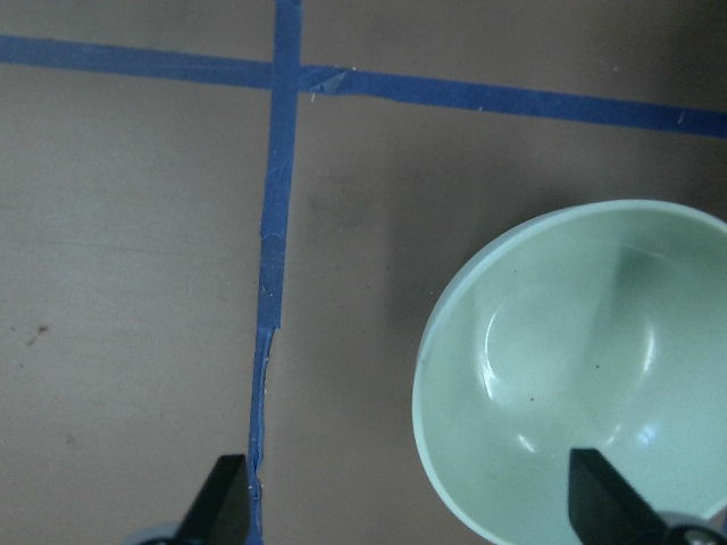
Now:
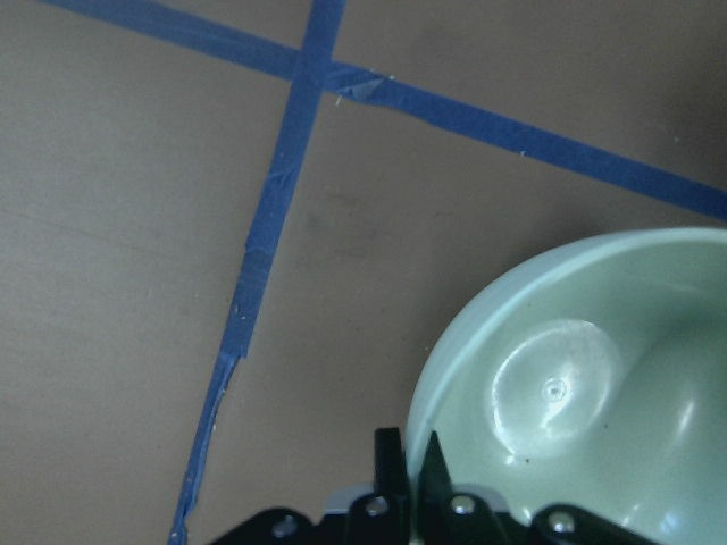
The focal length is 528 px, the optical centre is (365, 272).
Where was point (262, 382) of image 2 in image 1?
[297, 346]
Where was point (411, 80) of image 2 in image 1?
[371, 66]
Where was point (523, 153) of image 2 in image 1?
[481, 109]
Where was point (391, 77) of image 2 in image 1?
[353, 68]
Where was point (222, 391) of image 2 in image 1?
[265, 359]
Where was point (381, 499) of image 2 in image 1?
on the gripper
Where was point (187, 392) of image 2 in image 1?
[237, 365]
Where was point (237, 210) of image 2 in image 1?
[248, 206]
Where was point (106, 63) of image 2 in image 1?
[117, 105]
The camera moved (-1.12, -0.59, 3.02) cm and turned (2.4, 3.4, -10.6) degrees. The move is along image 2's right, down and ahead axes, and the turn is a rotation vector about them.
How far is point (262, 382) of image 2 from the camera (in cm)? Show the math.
Match in image 1: (297, 346)
Lens distortion: small
With the camera's turn undone = (297, 346) rotated by (-2.4, -3.4, 10.6) degrees = (250, 352)
Shift in y = 352 - 382 = -30 px
Pixels from centre = 352 - 272 = 80 px
Depth = (focal length × move down - pixels from centre × move ahead) / shift = (528 × (-0.59) - 80 × 3.02) / (-30) = (-311.52 - 241.6) / (-30) = -553.12 / (-30) = 18.4 cm
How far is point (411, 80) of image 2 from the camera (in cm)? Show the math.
Match in image 1: (371, 66)
Lens distortion: small
With the camera's turn undone = (371, 66) rotated by (-2.4, -3.4, 10.6) degrees = (375, 93)
Shift in x = 375 - 411 = -36 px
Pixels from centre = 375 - 365 = 10 px
Depth = (focal length × move right - pixels from centre × move ahead) / shift = (528 × (-1.12) - 10 × 3.02) / (-36) = (-591.36 - 30.2) / (-36) = -621.56 / (-36) = 17.3 cm
